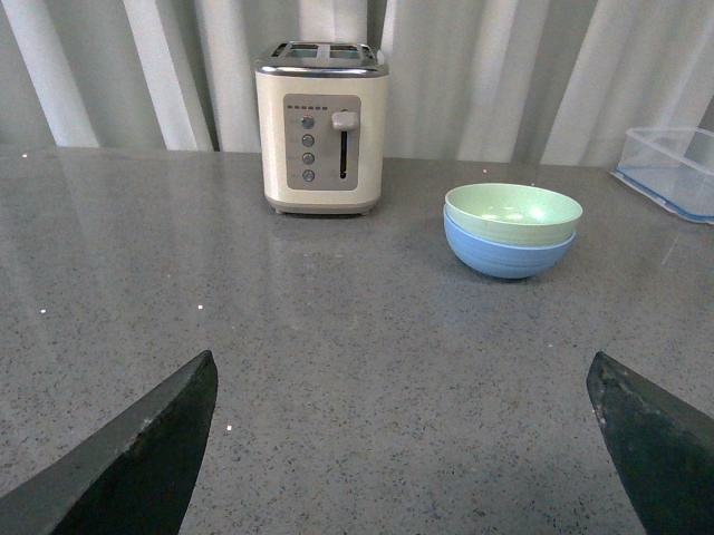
| the toaster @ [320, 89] forward offset from the gripper tips along the gripper's pointing direction | 17.2 in |
| gripper tip distance to the blue bowl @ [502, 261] | 13.9 in |
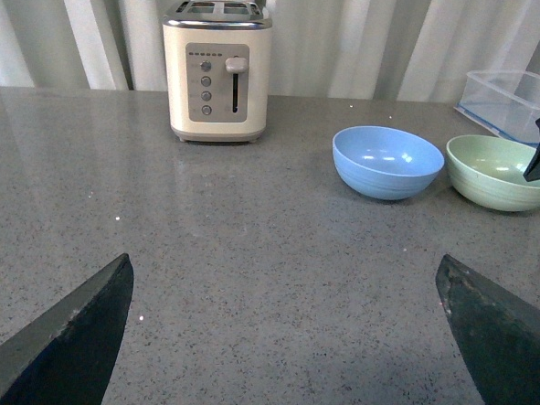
| the toaster forward offset from the gripper tips along the gripper's pointing direction | 17.2 in |
| gripper tip distance to the green bowl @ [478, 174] | 16.3 in |
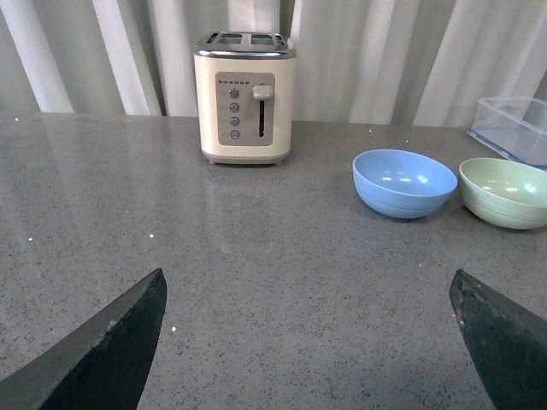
| the green bowl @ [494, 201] forward offset from the gripper tips along the gripper's pointing direction | 11.4 in |
| gripper tip distance to the toaster | 17.3 in |
